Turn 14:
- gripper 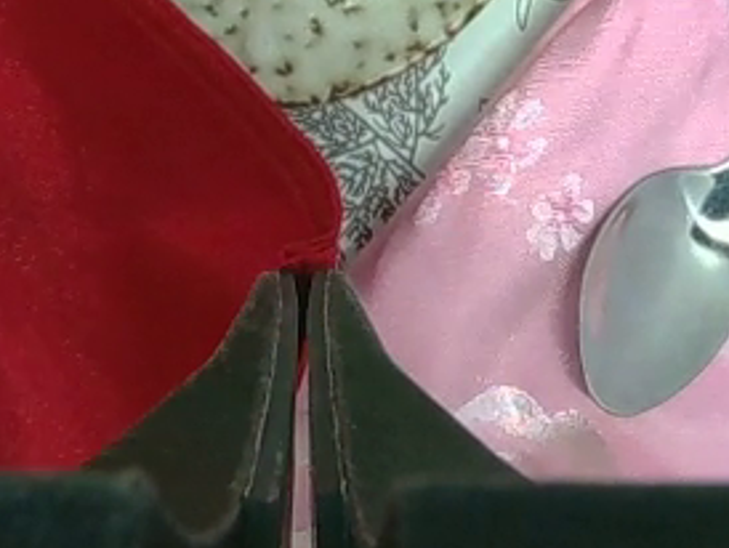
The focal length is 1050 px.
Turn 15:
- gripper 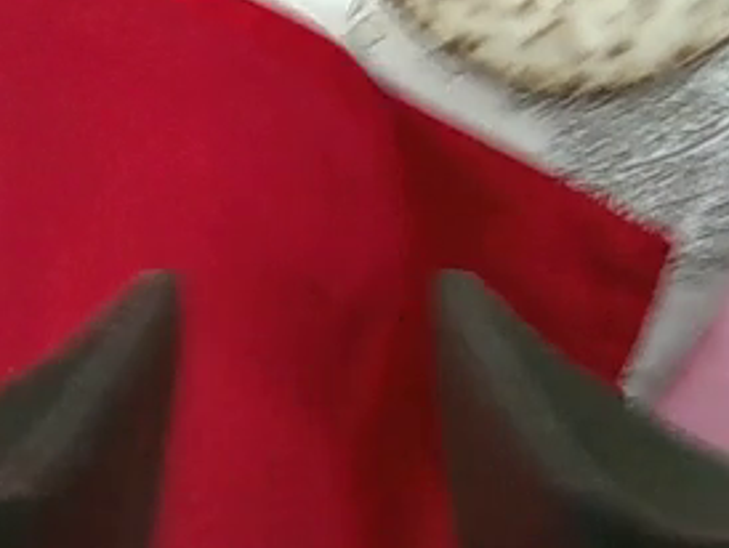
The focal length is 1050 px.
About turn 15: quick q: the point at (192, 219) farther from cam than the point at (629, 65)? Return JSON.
{"result": true}

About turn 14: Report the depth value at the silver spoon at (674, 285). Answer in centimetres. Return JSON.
{"result_cm": 21.4}

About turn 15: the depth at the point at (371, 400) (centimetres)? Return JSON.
{"result_cm": 20.3}

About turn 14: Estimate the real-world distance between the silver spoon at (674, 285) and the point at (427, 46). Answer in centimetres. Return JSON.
{"result_cm": 6.9}

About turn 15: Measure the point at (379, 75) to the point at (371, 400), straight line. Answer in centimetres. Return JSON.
{"result_cm": 6.3}

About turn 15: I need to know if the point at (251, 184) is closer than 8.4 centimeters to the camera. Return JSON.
{"result": false}

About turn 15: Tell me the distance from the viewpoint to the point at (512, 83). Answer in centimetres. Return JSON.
{"result_cm": 18.9}

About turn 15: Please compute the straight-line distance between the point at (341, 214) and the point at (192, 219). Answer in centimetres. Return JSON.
{"result_cm": 3.3}

